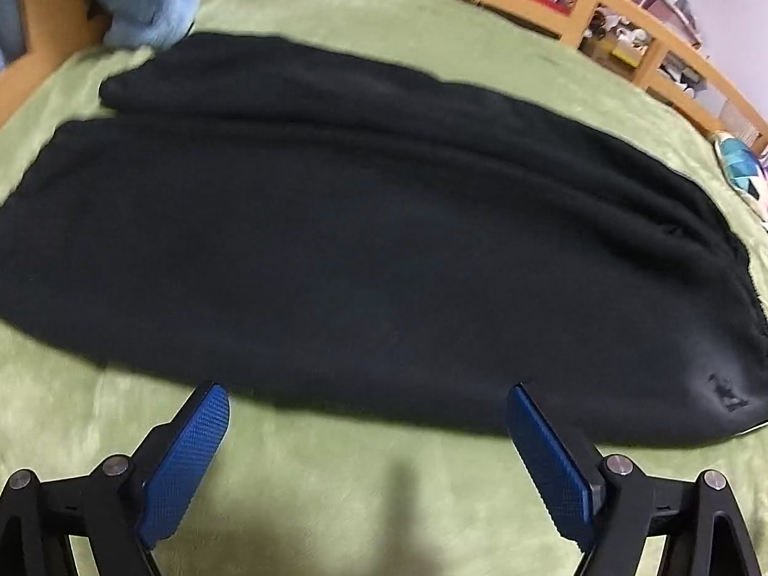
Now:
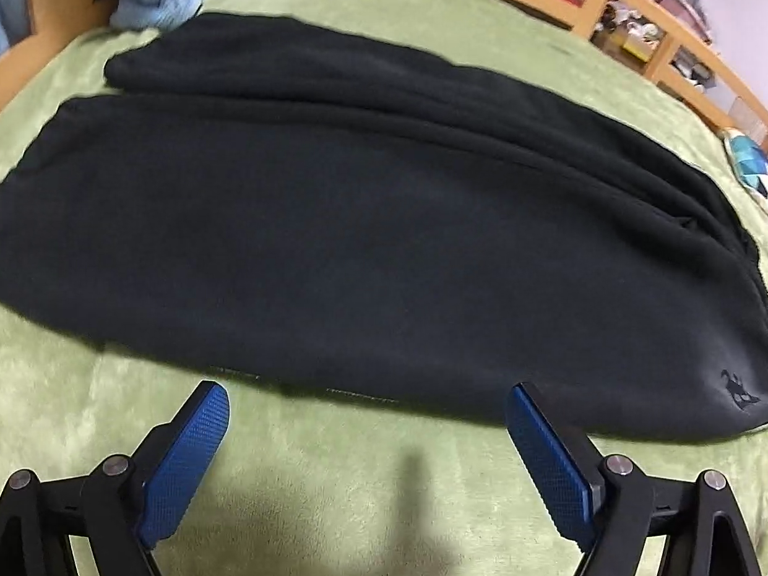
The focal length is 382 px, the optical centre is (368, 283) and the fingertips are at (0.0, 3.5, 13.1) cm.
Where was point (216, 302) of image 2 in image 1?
[212, 321]
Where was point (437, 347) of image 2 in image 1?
[423, 362]
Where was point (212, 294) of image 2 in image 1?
[208, 313]
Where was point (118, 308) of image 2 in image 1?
[118, 328]
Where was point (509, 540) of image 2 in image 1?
[495, 544]
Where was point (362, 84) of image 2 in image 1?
[351, 103]
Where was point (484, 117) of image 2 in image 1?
[469, 136]
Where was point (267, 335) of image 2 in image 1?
[260, 352]
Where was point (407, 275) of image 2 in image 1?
[396, 292]
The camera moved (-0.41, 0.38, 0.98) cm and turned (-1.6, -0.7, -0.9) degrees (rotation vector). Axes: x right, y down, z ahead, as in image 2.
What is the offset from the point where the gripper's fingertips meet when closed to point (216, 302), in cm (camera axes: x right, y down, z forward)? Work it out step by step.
Match in image 1: (212, 321)
Lens distortion: small
Corrected for the turn = (212, 321) rotated by (1.6, 0.7, 0.9) degrees = (217, 308)
Parallax in y = 308 - 302 = 6 px, too small to triangulate
Depth by eye ≈ 17.9 cm
Right of the camera ≈ -7.6 cm
Down from the camera ≈ 1.0 cm
From the fingertips = (right, down, depth) - fingertips = (-7.6, 1.0, 17.9) - (0.0, 3.5, 13.1) = (-7.6, -2.5, 4.8) cm
Between the fingers? no
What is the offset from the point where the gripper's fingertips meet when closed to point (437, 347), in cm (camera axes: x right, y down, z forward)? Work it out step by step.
Match in image 1: (423, 362)
Lens distortion: small
Corrected for the turn = (423, 362) rotated by (1.6, 0.7, 0.9) degrees = (426, 352)
Parallax in x = 426 - 437 = -11 px
Pixels from centre = 426 - 368 = 58 px
Depth = (focal length * move right - pixels from centre * move ahead) / parallax = (382 * (-0.41) - 58 * 0.98) / (-11) = (-156.62 - 56.84) / (-11) = -213.46 / (-11) = 19.4 cm
Right of the camera = (x - centre x) * depth / focal length = (437 - 368) * 19.4 / 382 = 3.5 cm
Down from the camera = (y - centre y) * depth / focal length = (347 - 283) * 19.4 / 382 = 3.3 cm
From the fingertips = (right, down, depth) - fingertips = (3.5, 3.3, 19.4) - (0.0, 3.5, 13.1) = (3.5, -0.2, 6.3) cm
Between the fingers? no
